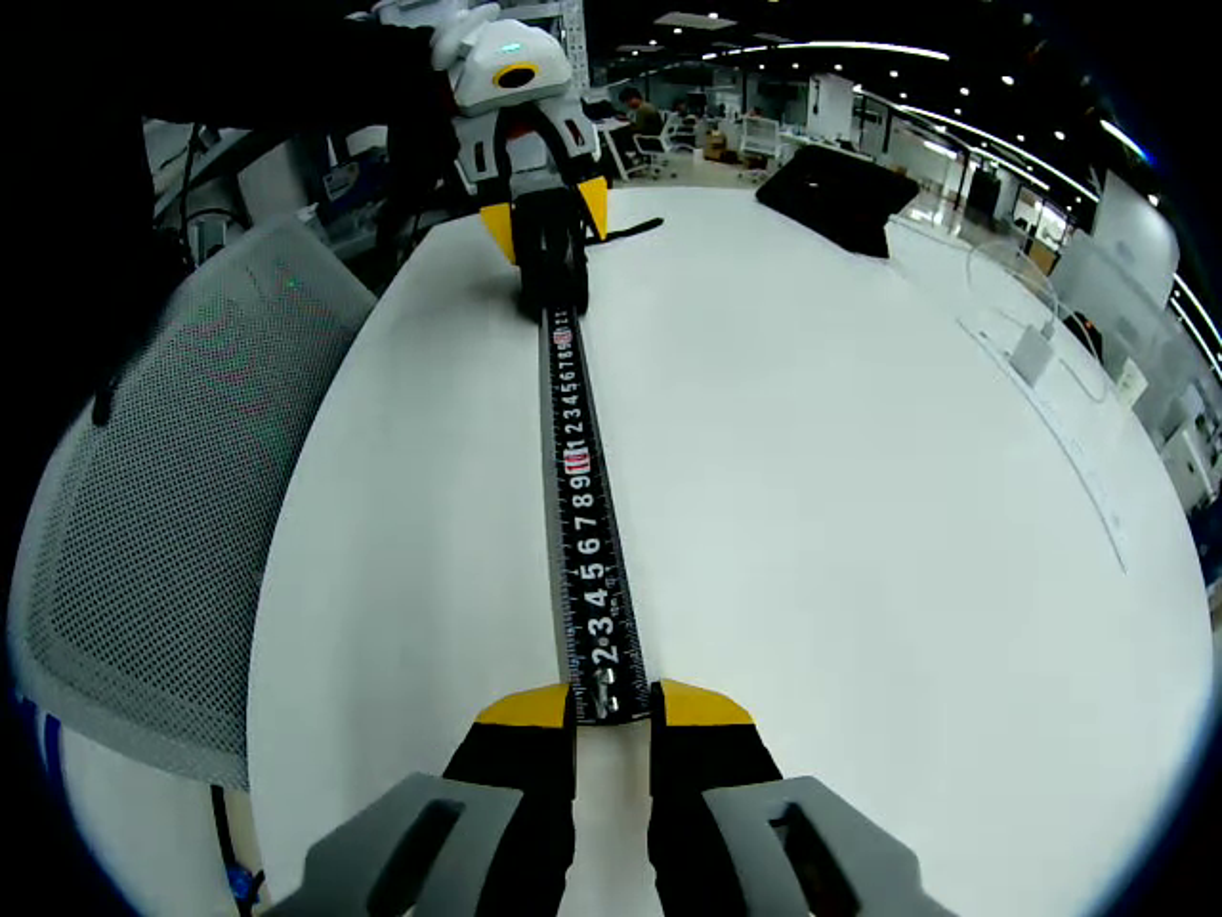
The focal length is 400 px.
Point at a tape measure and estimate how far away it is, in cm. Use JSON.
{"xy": [608, 679], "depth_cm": 11.5}
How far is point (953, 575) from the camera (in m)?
0.134
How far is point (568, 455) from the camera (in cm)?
17.5
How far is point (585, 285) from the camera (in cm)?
24.3
